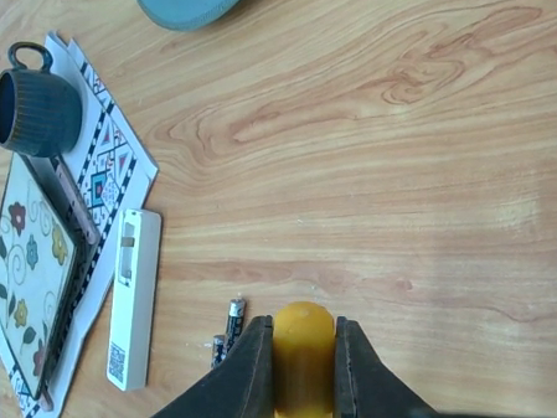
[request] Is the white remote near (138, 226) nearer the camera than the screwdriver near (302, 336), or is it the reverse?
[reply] screwdriver
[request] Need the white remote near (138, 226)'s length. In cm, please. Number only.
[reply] 14.8
